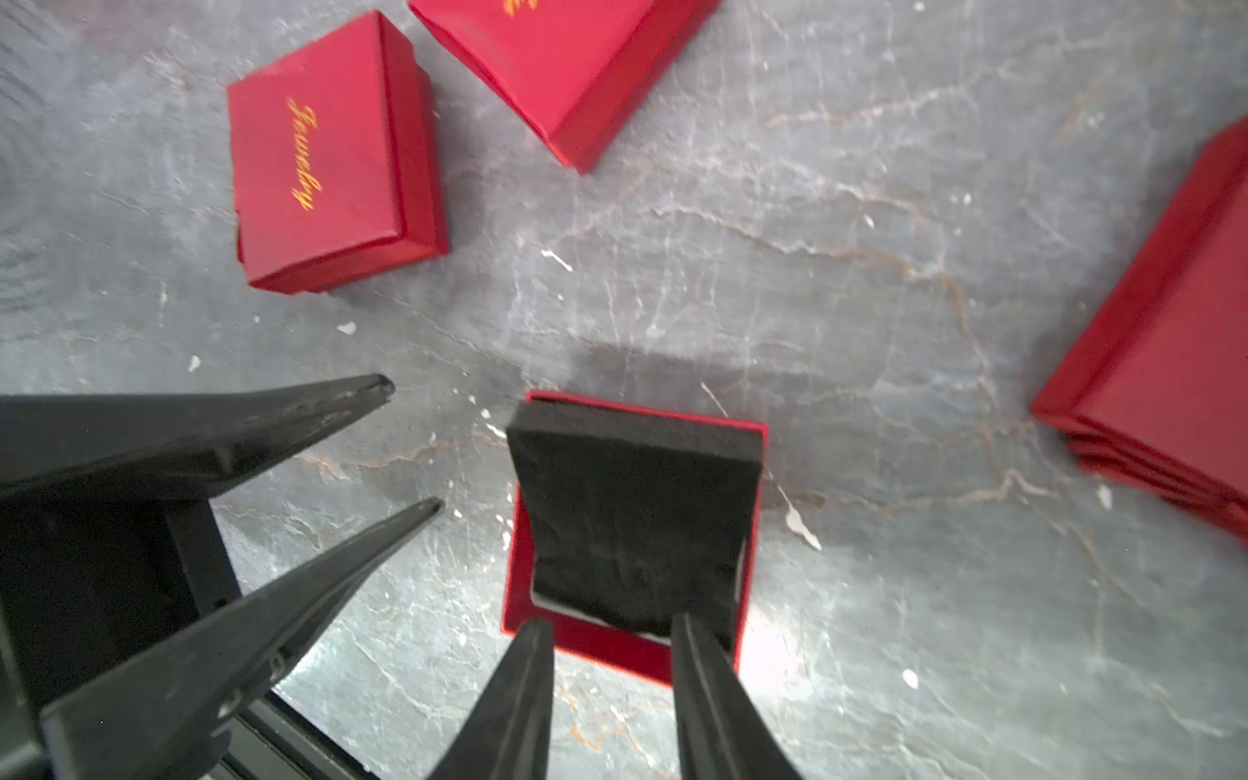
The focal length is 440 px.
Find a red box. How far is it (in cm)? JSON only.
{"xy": [331, 115], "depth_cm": 17.3}
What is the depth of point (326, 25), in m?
0.222
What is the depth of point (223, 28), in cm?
24.5
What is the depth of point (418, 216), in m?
0.174
